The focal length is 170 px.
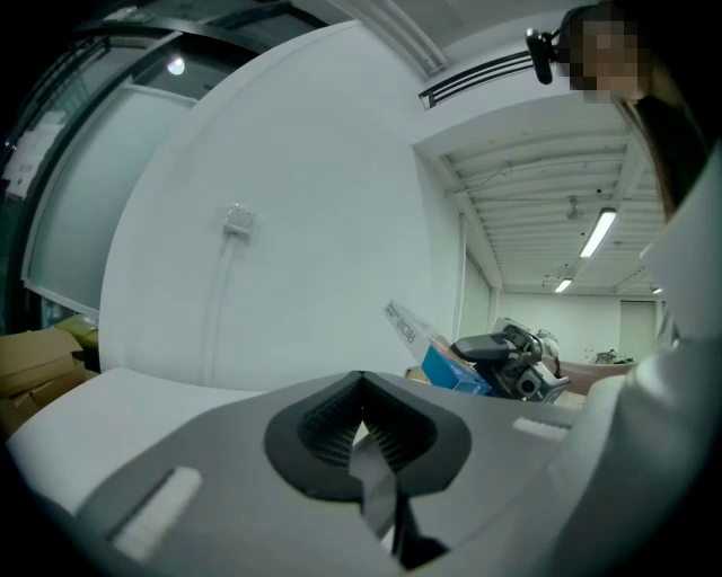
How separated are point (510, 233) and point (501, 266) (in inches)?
58.70

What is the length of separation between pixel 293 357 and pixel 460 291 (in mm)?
1801

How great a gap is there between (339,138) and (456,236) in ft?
5.238

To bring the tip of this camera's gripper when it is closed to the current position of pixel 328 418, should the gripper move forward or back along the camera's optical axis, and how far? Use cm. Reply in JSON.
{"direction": "back", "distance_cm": 3.6}

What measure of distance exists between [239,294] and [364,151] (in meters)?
0.937

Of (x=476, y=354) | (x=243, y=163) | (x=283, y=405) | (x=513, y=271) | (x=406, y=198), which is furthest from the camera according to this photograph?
(x=513, y=271)

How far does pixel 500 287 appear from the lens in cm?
436.9

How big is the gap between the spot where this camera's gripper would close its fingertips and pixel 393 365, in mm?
977

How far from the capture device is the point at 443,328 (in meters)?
1.499

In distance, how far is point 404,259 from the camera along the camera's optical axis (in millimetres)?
1022

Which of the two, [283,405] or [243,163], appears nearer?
[283,405]

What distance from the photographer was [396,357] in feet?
3.254

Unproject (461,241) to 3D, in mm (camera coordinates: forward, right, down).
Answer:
(1841, 1201, -573)

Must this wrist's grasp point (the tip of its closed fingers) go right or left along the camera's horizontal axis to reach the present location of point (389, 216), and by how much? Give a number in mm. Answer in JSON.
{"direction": "right", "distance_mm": 149}

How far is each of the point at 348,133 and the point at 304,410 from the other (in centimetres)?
108.8

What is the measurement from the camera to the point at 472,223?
205.7cm

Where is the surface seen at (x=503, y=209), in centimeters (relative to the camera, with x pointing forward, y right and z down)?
(181.5, 194.9, -110.8)

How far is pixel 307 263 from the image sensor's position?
0.614 m

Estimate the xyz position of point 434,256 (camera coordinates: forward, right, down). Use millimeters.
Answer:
(1320, 595, -269)

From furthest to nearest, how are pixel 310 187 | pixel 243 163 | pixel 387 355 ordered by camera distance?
pixel 387 355
pixel 310 187
pixel 243 163

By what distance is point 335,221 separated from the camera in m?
0.691

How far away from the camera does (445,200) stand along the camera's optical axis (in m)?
1.559

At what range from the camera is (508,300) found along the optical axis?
4242 mm

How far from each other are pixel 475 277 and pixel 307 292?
335.8 cm

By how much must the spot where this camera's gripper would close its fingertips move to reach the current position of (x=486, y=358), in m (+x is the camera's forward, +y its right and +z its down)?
(0.051, 0.134, 0.027)

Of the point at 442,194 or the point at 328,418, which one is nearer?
the point at 328,418

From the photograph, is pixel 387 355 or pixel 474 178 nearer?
pixel 387 355
